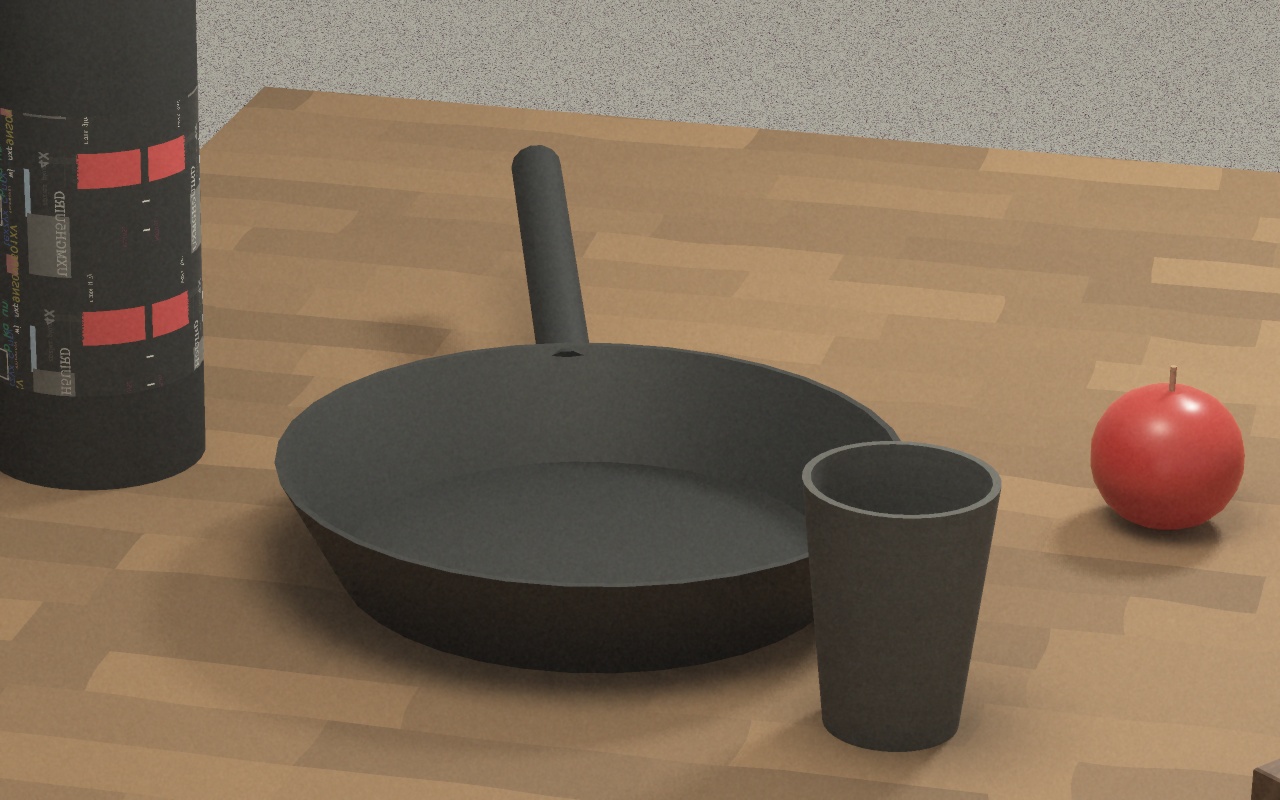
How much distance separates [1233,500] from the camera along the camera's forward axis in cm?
162.6

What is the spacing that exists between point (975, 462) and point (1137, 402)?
0.182 meters

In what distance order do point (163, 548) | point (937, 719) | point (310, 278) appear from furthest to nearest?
1. point (310, 278)
2. point (163, 548)
3. point (937, 719)

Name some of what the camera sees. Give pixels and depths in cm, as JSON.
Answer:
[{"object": "cup", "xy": [896, 586], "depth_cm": 138.2}]

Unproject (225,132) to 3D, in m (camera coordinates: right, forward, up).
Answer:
(-0.208, 2.041, 0.134)

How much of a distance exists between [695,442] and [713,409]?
15 millimetres

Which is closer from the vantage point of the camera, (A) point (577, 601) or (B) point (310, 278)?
(A) point (577, 601)

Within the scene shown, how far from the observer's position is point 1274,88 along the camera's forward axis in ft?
14.366

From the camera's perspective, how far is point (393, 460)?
1.606 meters

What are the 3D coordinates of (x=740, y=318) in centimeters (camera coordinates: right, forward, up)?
(4.5, 180.8, 3.6)

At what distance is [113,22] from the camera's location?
5.072ft

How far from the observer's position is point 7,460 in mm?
1624

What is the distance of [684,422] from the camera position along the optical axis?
1637mm

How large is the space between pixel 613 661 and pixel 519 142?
617 millimetres

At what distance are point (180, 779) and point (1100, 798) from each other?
1.026 feet

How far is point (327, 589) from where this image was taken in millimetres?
1530

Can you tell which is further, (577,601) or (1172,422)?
(1172,422)

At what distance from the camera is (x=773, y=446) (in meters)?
1.617
